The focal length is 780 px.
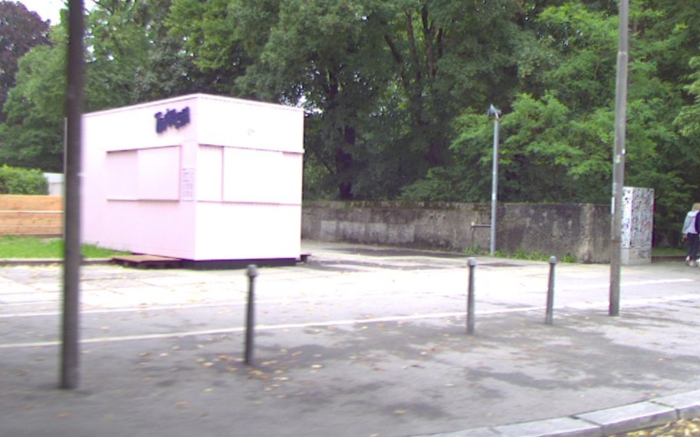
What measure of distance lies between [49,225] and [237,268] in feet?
30.1

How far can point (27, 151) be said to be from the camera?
69013mm

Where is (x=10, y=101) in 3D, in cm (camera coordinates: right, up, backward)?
(-3127, 1033, -7118)

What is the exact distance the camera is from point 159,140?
15.2m

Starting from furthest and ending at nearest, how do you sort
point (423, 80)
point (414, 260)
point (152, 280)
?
1. point (423, 80)
2. point (414, 260)
3. point (152, 280)

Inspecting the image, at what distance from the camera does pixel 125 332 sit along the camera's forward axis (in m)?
7.84

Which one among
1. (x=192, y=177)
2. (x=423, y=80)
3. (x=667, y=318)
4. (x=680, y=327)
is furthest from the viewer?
(x=423, y=80)

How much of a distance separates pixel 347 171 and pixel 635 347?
25.3 metres

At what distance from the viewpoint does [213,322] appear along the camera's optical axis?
28.4ft

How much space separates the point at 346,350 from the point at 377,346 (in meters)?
0.40

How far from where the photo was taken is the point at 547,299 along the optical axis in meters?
12.4

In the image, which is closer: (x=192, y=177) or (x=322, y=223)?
(x=192, y=177)

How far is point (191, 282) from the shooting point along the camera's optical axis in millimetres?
12219

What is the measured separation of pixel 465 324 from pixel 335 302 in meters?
1.98

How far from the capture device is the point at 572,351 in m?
7.98

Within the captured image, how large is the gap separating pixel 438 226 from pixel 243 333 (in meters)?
16.3

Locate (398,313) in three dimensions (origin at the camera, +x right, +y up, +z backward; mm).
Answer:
(620, -1167, -9949)

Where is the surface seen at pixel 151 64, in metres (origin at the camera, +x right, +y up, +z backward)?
(-8.53, 6.35, -33.34)

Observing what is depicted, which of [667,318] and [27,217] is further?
[27,217]

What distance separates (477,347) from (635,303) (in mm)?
5520

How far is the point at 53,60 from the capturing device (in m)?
51.9

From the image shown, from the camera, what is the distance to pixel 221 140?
1444cm

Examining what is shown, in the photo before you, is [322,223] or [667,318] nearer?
[667,318]
